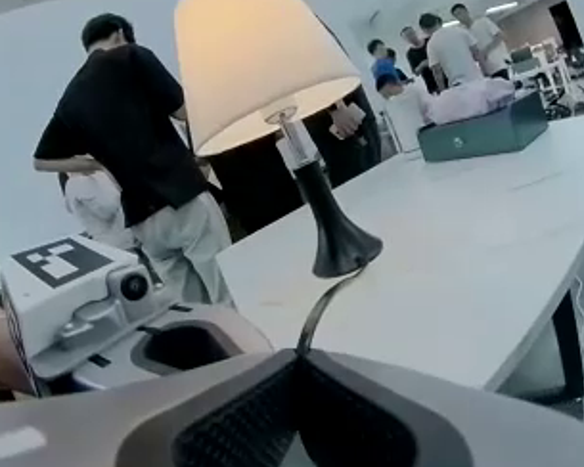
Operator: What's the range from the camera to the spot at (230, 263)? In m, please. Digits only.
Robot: 0.620
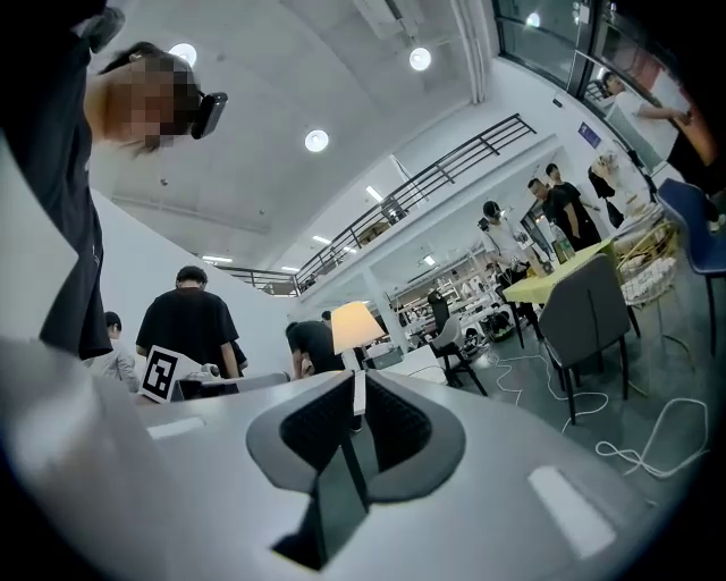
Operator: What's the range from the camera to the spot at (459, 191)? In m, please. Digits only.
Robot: 2.736
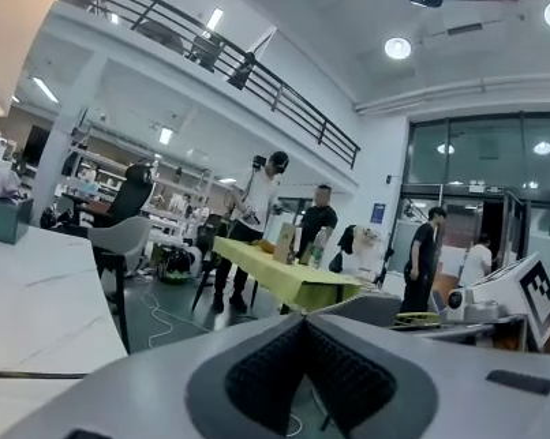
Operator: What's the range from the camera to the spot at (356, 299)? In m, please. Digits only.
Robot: 0.544
